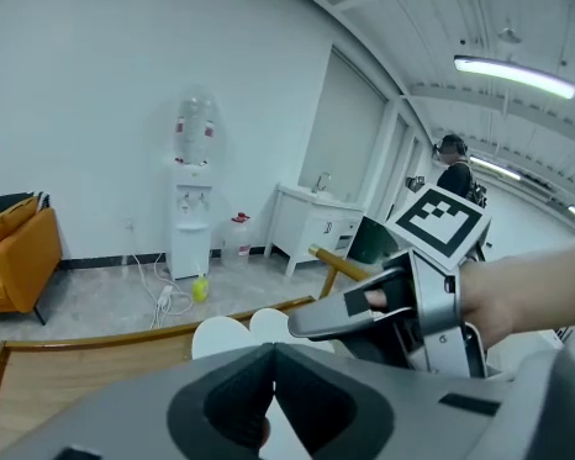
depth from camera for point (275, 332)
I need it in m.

0.33

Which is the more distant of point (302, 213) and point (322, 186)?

point (322, 186)

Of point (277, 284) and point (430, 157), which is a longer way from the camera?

point (430, 157)

